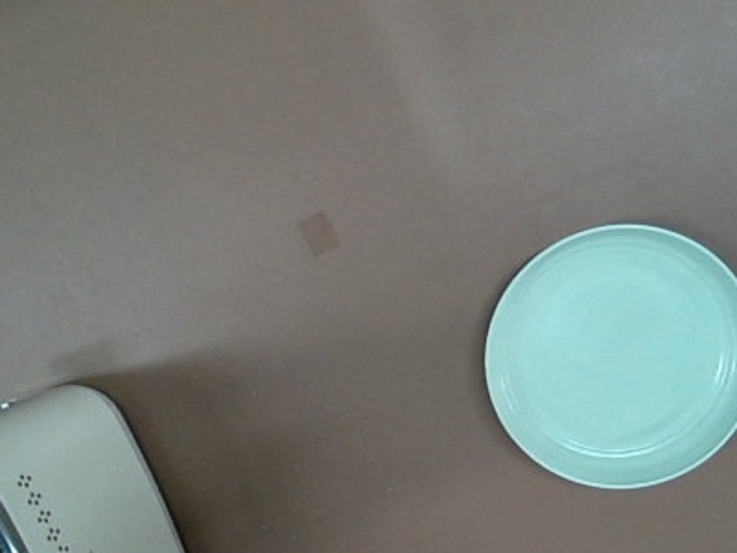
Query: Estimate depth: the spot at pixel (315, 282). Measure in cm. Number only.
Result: 57.1
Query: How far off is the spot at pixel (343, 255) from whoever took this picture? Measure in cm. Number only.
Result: 56.5
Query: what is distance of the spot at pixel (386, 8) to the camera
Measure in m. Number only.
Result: 0.541
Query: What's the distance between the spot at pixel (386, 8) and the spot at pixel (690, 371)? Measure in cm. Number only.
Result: 35.4
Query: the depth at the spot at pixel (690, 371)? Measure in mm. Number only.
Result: 523
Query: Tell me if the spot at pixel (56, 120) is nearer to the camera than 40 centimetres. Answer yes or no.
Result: No
